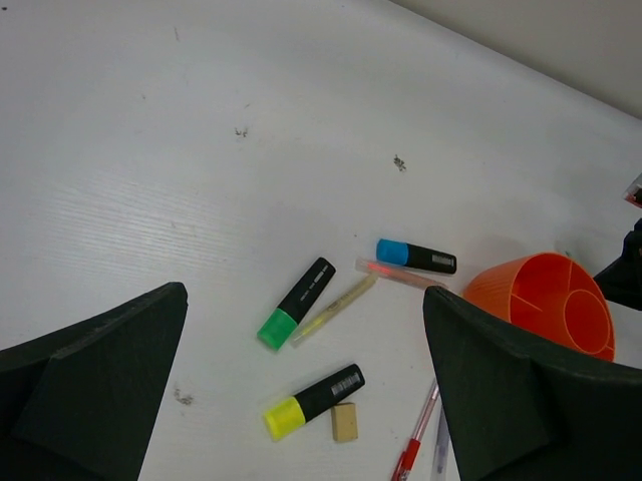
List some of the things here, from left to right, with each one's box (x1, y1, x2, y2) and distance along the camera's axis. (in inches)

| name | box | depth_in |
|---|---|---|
| green highlighter | [257, 258, 336, 351] | 15.0 |
| yellow highlighter | [263, 364, 365, 441] | 14.0 |
| yellow pen | [291, 273, 378, 346] | 16.5 |
| beige eraser | [331, 403, 358, 443] | 14.7 |
| clear pen | [355, 258, 448, 290] | 17.0 |
| blue highlighter | [376, 238, 456, 275] | 17.2 |
| red pen | [391, 379, 439, 481] | 15.4 |
| orange cup | [462, 253, 615, 361] | 15.4 |

